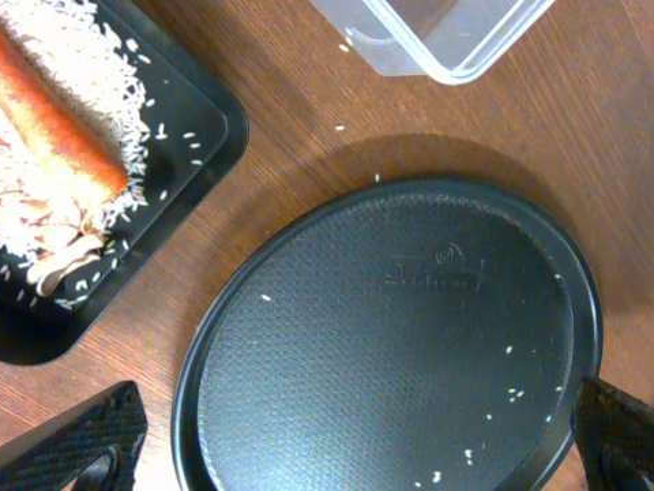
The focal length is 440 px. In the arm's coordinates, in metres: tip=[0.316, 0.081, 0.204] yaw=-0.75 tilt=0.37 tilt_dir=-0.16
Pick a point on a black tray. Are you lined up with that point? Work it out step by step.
Black tray: at (23, 333)
Spot straight below the gripper: (261, 219)
Gap right in the image ≈ -0.141 m
Gap up in the image ≈ -0.059 m
Image right, in the arm's axes = (cos(yaw), sin(yaw)) = (cos(-0.75), sin(-0.75)) = (0.732, -0.682)
Image up, in the arm's axes = (-sin(yaw), cos(yaw)) = (0.682, 0.732)
Move = gap right × image right + gap up × image up = -0.141 × (0.732, -0.682) + (-0.059) × (0.682, 0.732) = (-0.143, 0.053) m
New position = tip + move = (0.316, 0.081) + (-0.143, 0.053) = (0.173, 0.134) m
Distance to move = √((-0.143)² + 0.053²) = 0.153 m
Lined up (within 0.02 m)? 0.153 ≥ 0.02, so no
